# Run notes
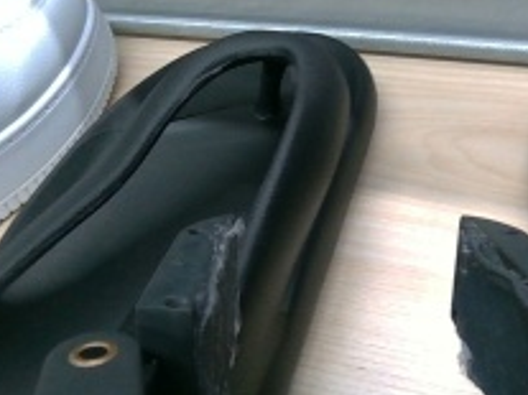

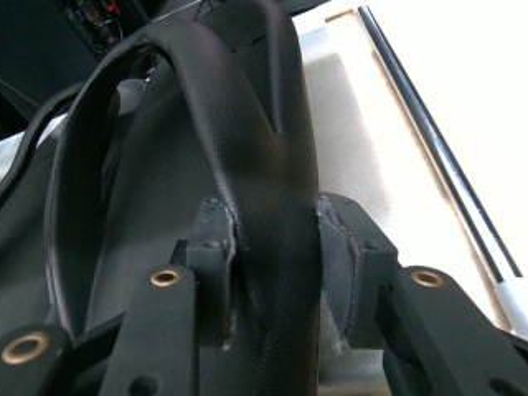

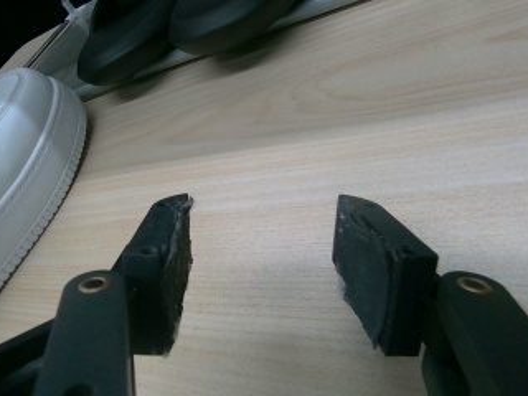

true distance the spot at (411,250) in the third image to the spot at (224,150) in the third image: 12 cm
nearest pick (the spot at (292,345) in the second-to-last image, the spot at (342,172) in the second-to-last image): the spot at (292,345) in the second-to-last image
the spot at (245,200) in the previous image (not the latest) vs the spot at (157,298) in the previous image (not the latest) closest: the spot at (157,298) in the previous image (not the latest)
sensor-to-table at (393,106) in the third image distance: 15 cm
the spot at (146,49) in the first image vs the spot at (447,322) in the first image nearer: the spot at (447,322) in the first image
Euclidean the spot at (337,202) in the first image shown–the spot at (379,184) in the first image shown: 3 cm
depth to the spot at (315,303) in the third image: 12 cm
